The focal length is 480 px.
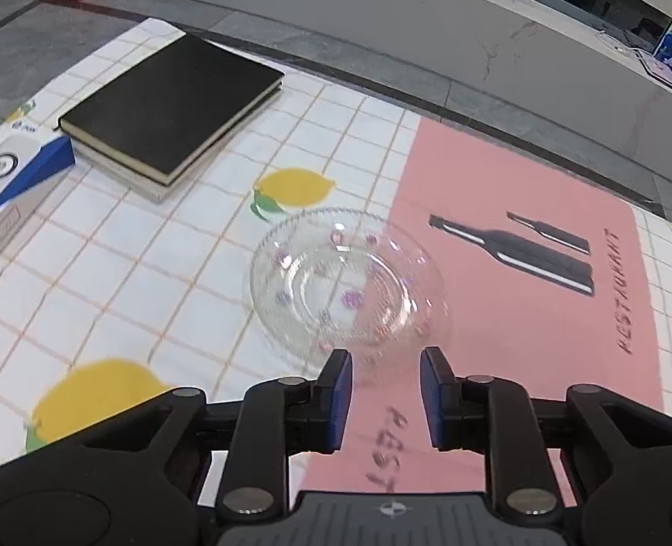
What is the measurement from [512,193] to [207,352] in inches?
14.31

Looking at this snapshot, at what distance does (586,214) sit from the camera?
1.675ft

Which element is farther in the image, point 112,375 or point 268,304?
point 268,304

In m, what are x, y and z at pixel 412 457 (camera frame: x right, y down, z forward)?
(0.049, 0.125, 0.307)

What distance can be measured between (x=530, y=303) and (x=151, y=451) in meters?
0.393

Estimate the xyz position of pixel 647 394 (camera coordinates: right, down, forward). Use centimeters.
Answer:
(28.3, 11.8, 37.0)

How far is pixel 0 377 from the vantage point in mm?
275

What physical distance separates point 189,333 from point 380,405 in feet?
0.470

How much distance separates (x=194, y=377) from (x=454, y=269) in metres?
0.237

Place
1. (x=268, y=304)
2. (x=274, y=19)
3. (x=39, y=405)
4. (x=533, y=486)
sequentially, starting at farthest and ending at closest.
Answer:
(x=274, y=19)
(x=268, y=304)
(x=39, y=405)
(x=533, y=486)

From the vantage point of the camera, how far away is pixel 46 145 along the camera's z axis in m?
0.365

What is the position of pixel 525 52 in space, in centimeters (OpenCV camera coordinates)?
(59.0, -70.2, 133.5)

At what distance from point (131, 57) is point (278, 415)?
1.896ft

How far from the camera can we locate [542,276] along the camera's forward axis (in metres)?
0.432

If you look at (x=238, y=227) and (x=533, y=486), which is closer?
(x=533, y=486)

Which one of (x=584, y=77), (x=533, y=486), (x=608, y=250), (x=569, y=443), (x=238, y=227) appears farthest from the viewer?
(x=584, y=77)

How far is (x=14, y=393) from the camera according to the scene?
0.272 meters

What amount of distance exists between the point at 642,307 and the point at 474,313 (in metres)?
0.212

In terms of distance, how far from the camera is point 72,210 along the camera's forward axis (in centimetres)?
37.2

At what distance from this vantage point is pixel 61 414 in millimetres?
274

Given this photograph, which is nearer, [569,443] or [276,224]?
[569,443]

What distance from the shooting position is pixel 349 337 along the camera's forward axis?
35.4 cm

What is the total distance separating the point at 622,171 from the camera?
4.630 ft
